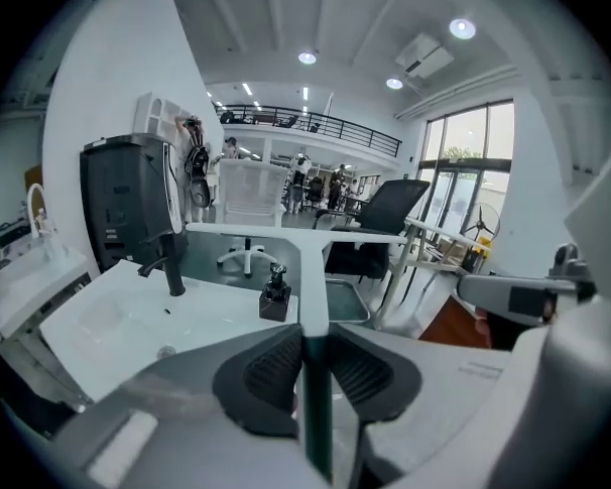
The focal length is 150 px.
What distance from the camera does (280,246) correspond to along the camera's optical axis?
6.262ft

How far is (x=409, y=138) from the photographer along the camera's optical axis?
163.47 inches

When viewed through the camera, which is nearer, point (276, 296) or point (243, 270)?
point (276, 296)

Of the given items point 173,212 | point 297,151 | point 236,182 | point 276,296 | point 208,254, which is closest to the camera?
point 276,296

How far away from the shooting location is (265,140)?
473.0 cm

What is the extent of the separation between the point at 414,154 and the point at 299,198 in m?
4.249

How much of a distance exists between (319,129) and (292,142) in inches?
42.78

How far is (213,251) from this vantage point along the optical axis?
147.5cm

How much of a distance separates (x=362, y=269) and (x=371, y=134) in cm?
590.9

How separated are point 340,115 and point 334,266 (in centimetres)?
613.2

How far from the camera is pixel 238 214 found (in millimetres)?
1044

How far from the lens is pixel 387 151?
4803 millimetres

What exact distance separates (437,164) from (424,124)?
1636 mm

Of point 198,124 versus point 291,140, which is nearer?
point 198,124

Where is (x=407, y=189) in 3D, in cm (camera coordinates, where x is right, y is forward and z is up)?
(58.3, 74.4, 32.0)

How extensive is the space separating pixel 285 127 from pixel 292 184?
3.048m

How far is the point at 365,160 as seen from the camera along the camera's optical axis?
514.2 cm

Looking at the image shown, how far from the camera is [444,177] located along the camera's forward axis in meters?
3.261

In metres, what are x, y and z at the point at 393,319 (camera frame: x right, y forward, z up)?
(0.686, 1.013, -0.583)

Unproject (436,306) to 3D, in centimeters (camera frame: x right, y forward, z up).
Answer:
(132.2, 118.8, -62.2)

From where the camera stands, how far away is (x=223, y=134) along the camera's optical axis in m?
3.493

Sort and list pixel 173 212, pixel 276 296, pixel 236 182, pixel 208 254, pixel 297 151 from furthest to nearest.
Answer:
pixel 297 151 → pixel 208 254 → pixel 173 212 → pixel 236 182 → pixel 276 296
